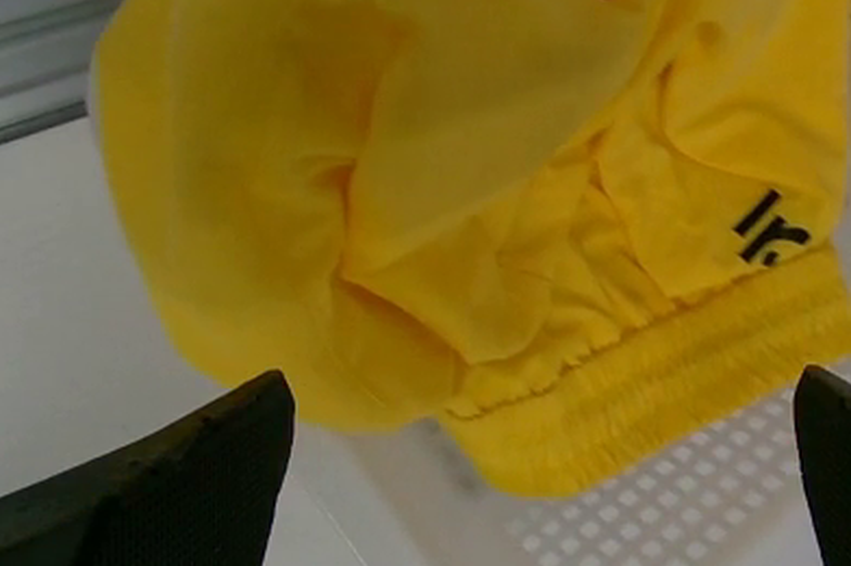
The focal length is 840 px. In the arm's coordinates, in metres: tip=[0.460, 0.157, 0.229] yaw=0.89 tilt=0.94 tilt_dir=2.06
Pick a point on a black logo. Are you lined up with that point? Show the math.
Black logo: pixel (776, 230)
Where the gripper would land, going straight down: (376, 336)
Offset right in the picture ≈ 0.175 m
Offset up in the picture ≈ 0.030 m
Picture right, in the arm's axes = (cos(yaw), sin(yaw)) = (cos(0.89), sin(0.89)) = (0.629, 0.777)
Picture up, in the arm's axes = (-sin(yaw), cos(yaw)) = (-0.777, 0.629)
Move = offset right * picture right + offset up * picture up = 0.175 * (0.629, 0.777) + 0.030 * (-0.777, 0.629) = (0.087, 0.155) m
Target = tip + move = (0.460, 0.157) + (0.087, 0.155) = (0.547, 0.312) m
Length of the move = sqrt(0.087^2 + 0.155^2) = 0.178 m
Lined up (within 0.02 m)? 0.178 >= 0.02, so no
